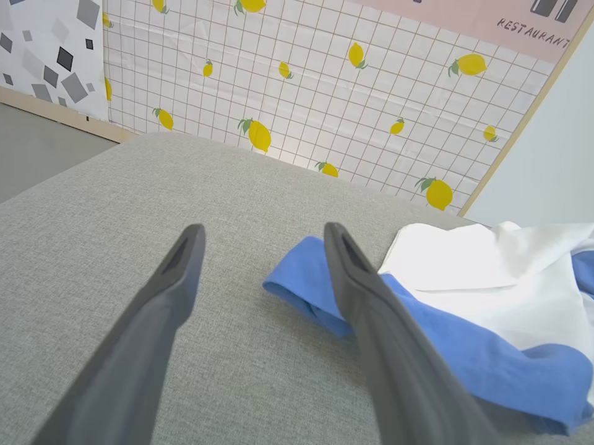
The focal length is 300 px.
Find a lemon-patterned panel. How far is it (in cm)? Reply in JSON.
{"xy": [290, 92], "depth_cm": 88.3}
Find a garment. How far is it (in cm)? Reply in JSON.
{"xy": [476, 290], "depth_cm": 27.9}
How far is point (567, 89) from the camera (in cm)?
77.1
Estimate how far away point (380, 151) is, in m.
0.90
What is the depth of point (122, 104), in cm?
104.3
